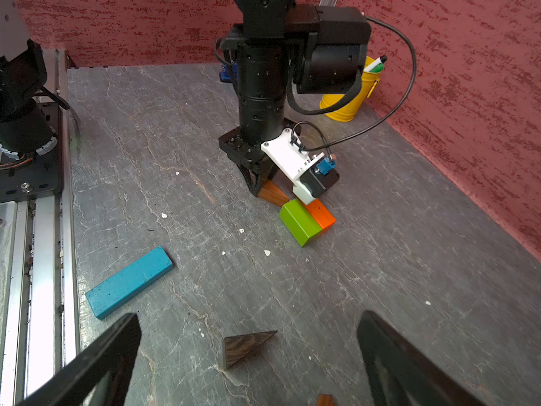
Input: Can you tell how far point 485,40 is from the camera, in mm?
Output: 471 millimeters
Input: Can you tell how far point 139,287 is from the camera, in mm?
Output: 249 millimeters
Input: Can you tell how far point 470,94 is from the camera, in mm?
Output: 509 millimeters
